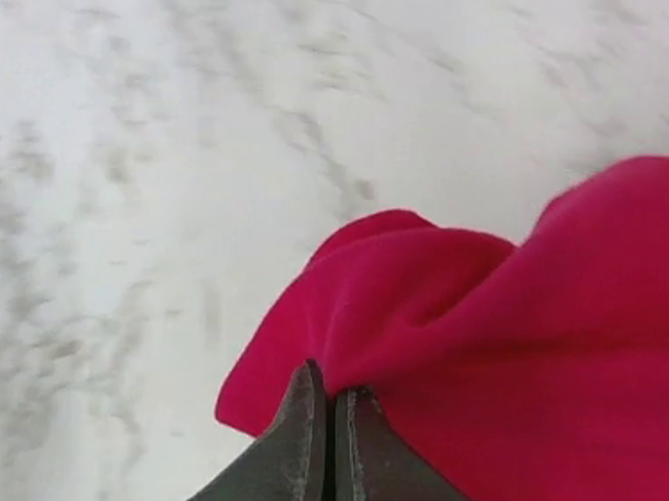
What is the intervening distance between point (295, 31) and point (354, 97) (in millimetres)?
69

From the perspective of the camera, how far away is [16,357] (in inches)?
19.70

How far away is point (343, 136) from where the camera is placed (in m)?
0.465

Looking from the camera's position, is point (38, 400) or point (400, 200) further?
point (38, 400)

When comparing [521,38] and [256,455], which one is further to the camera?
[521,38]

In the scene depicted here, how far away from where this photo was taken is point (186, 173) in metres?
0.493

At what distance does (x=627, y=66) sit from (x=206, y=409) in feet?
1.110

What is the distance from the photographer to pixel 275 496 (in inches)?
3.15

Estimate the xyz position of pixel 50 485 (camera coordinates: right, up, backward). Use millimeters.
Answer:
(-195, -162, -470)

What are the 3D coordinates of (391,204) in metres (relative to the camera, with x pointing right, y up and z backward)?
(0.036, 0.029, -0.445)

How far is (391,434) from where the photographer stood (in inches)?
4.05

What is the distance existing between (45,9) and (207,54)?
15.6cm

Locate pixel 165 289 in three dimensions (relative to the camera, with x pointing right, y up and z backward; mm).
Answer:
(-116, -27, -478)

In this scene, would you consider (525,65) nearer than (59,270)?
Yes

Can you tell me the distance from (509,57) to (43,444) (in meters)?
0.406

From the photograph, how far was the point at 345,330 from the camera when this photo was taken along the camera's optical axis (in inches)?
5.59

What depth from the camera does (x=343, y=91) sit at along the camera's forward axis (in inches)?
18.59

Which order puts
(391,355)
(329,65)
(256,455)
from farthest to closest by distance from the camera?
(329,65)
(391,355)
(256,455)

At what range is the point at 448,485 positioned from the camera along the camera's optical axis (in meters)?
0.084

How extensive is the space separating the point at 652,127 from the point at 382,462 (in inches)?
14.97

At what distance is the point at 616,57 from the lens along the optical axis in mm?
425

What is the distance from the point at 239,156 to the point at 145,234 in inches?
3.42

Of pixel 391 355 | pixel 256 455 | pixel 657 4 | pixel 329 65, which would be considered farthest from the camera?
pixel 329 65
